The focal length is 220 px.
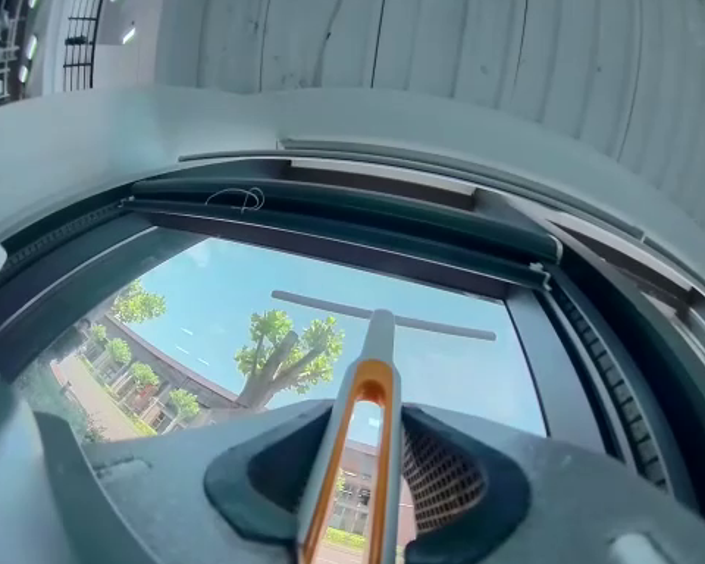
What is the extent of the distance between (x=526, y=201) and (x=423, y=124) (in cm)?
73.1

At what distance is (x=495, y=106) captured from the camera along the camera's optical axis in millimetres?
840

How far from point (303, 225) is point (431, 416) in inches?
9.60

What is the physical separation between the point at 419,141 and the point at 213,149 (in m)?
0.786

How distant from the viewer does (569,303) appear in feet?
0.527

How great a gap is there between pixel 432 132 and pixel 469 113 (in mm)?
211

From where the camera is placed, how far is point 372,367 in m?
0.105

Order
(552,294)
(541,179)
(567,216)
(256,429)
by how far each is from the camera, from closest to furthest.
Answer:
(256,429), (552,294), (567,216), (541,179)

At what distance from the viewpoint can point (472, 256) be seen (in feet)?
0.764

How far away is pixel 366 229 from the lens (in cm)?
25.7

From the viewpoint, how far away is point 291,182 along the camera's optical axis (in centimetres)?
29.7

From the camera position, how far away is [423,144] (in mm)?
842

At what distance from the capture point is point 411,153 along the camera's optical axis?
85.4cm

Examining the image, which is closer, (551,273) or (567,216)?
(551,273)

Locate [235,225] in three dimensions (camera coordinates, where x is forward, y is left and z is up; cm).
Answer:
(31.0, 17.3, 8.4)

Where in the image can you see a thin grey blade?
(384,315)

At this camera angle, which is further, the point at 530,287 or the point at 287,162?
the point at 287,162

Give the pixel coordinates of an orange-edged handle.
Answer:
(357, 481)

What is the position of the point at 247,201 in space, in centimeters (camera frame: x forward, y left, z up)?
(29.3, 14.7, 11.2)
